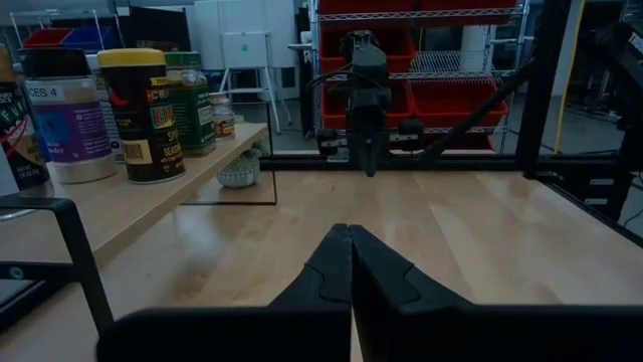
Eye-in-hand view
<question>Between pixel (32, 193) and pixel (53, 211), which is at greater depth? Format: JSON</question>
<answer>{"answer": "pixel (32, 193)"}</answer>
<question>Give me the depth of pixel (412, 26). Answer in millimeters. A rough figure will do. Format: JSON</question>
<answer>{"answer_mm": 1863}</answer>
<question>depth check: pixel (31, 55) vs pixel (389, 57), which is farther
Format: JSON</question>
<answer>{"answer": "pixel (389, 57)"}</answer>
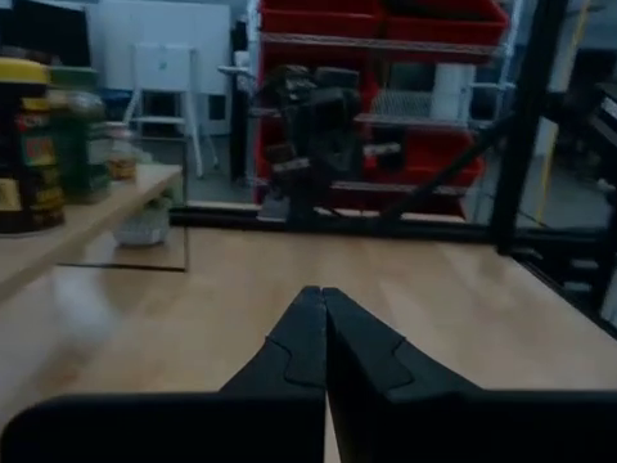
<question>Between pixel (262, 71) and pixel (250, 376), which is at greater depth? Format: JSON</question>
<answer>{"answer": "pixel (262, 71)"}</answer>
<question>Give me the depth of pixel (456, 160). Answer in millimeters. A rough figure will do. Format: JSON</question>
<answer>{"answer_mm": 768}</answer>
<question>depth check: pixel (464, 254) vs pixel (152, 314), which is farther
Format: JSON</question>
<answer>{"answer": "pixel (464, 254)"}</answer>
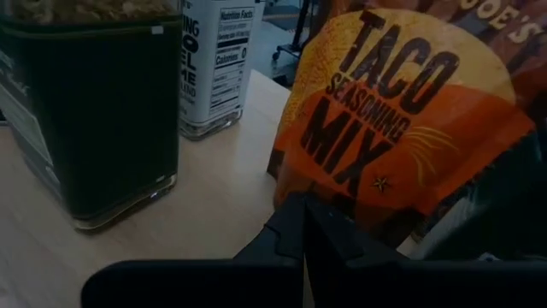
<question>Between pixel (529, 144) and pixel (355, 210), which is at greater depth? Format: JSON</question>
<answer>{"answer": "pixel (355, 210)"}</answer>
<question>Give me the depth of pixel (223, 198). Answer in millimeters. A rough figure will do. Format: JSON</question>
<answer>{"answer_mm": 122}</answer>
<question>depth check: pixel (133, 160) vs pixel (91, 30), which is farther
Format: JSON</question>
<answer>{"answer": "pixel (133, 160)"}</answer>
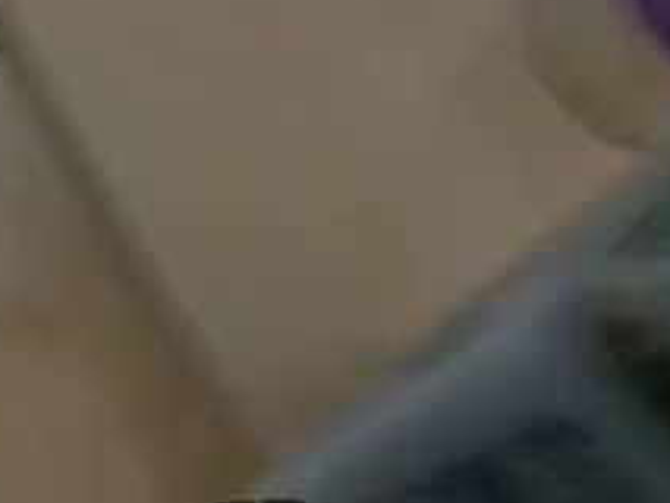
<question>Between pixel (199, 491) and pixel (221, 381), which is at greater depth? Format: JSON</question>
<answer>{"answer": "pixel (199, 491)"}</answer>
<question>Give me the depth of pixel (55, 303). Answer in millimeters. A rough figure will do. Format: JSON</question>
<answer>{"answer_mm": 289}</answer>
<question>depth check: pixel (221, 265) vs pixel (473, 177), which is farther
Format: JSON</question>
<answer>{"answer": "pixel (473, 177)"}</answer>
